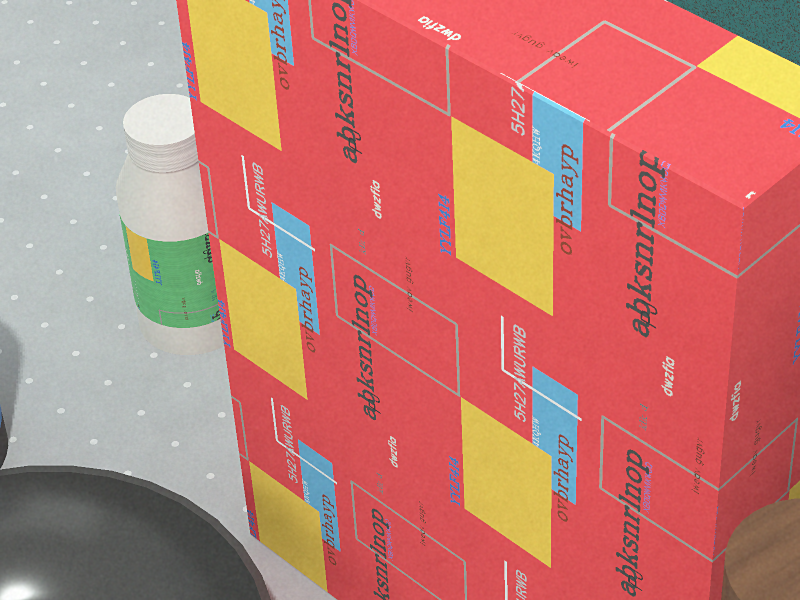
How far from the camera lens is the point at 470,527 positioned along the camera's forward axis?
66.3 cm

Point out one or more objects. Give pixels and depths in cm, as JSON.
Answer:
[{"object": "bottle", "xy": [168, 228], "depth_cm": 80.7}]

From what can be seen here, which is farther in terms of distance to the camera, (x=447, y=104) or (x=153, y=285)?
(x=153, y=285)

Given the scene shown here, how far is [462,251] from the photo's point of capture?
584 mm

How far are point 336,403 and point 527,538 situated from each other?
80 mm

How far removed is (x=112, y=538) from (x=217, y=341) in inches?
4.78

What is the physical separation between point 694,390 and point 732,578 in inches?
7.08

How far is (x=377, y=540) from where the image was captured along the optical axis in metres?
0.71

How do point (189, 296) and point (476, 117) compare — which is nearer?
point (476, 117)

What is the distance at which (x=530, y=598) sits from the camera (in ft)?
2.16

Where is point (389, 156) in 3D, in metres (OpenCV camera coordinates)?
(-0.003, -0.039, 0.585)

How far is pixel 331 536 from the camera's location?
2.414 feet

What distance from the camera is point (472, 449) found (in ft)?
2.09

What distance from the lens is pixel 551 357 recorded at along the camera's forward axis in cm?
58.0

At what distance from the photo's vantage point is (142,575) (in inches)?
29.51

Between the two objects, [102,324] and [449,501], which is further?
[102,324]

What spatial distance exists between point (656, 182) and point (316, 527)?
269 mm

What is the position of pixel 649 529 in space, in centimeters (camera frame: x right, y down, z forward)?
(6.8, 6.3, 59.1)
